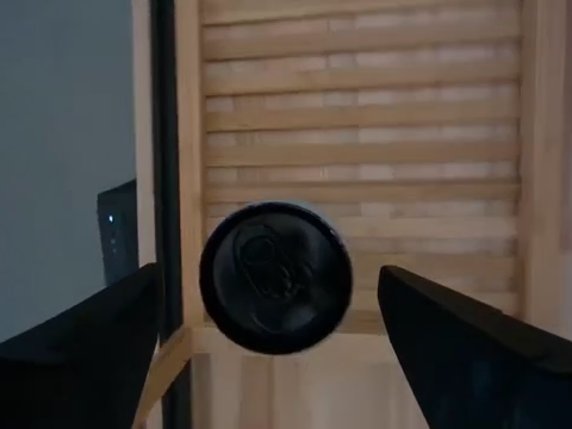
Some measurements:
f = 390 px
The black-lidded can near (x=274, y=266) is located 1.0 inches from the end effector's fingertips.
